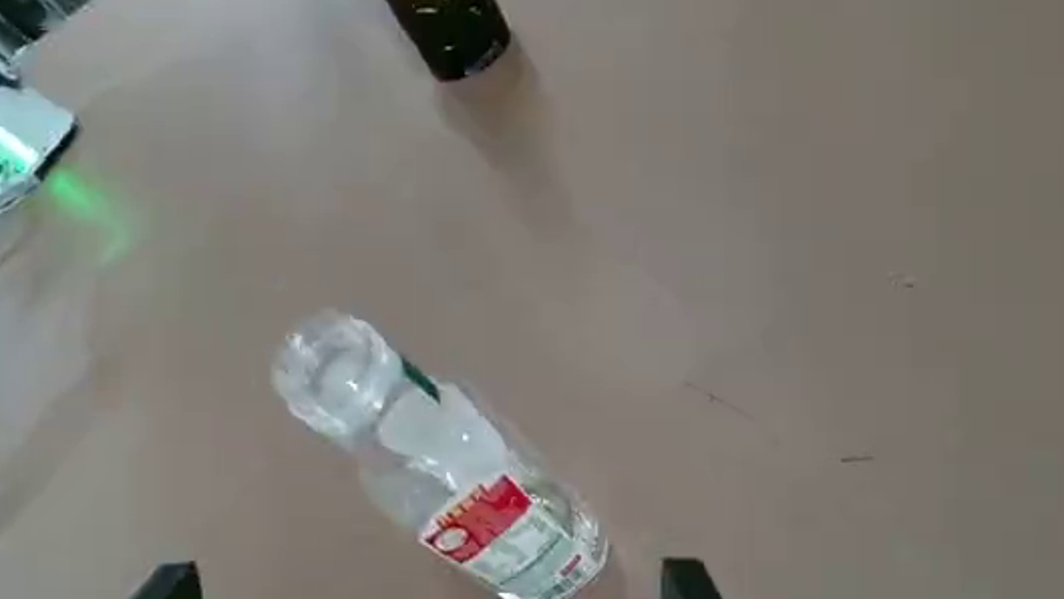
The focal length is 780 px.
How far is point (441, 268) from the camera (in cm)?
57.9
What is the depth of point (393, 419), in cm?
27.9
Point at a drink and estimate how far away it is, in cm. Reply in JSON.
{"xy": [441, 465], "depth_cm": 29.7}
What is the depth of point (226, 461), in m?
0.56
